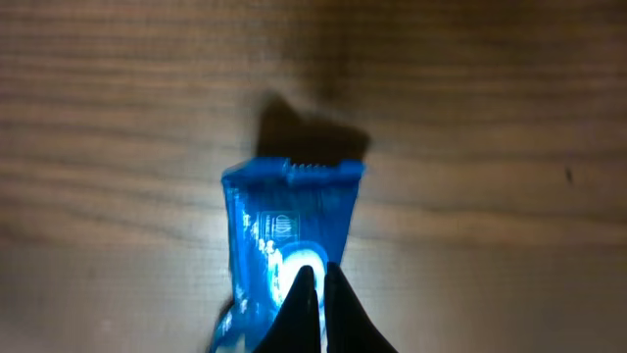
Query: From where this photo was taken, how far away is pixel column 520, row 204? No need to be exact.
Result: approx. 6 inches
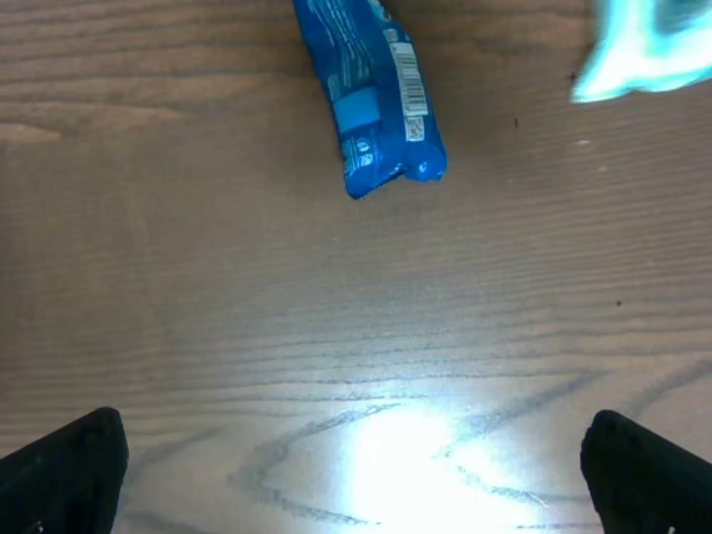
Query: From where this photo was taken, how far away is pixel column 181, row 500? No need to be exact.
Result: approx. 11 inches
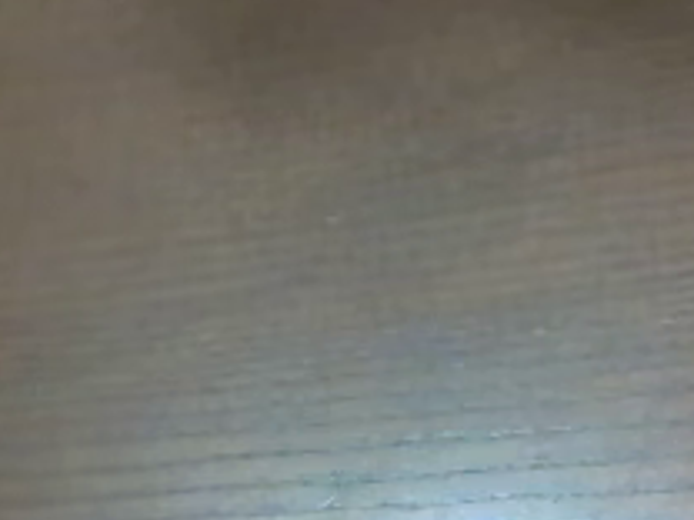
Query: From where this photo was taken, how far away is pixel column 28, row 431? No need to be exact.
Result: approx. 11 inches
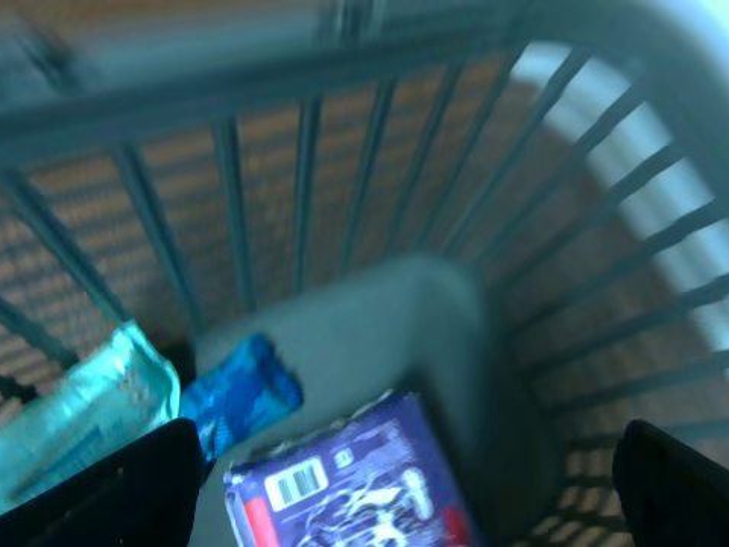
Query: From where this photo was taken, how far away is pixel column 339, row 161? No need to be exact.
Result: approx. 10 inches
